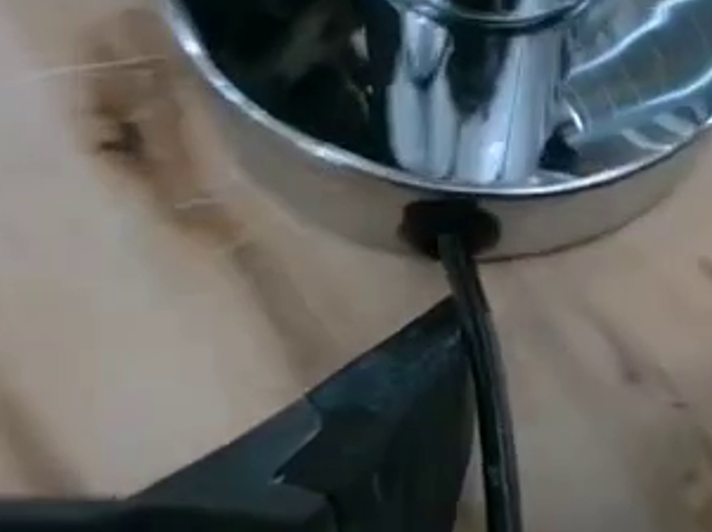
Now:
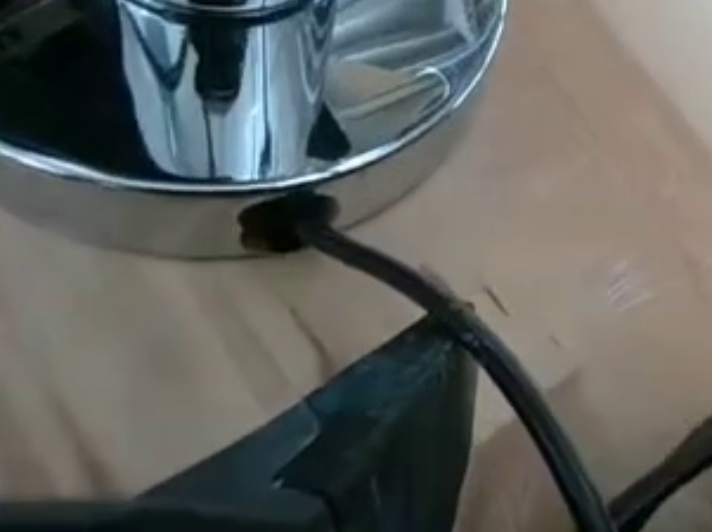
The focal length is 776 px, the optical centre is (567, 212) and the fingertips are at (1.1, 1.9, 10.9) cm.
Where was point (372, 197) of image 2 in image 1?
[619, 208]
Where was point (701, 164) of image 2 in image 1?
out of view
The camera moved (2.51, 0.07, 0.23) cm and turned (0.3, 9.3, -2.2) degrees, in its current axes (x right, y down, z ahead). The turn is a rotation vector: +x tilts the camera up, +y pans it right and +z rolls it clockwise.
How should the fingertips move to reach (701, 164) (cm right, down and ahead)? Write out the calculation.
Match in image 1: out of view, so can't triangulate
Estimated depth ~ 15.8 cm
Right of the camera = (x - centre x) * depth / focal length = (701 - 567) * 15.8 / 776 = 2.7 cm
Down from the camera = (y - centre y) * depth / focal length = (164 - 212) * 15.8 / 776 = -1.0 cm
Offset = (right, down, depth) - fingertips = (2.7, -1.0, 15.8) - (1.1, 1.9, 10.9) = (1.6, -2.9, 4.9) cm
Would closing now pinch that exact spot? no
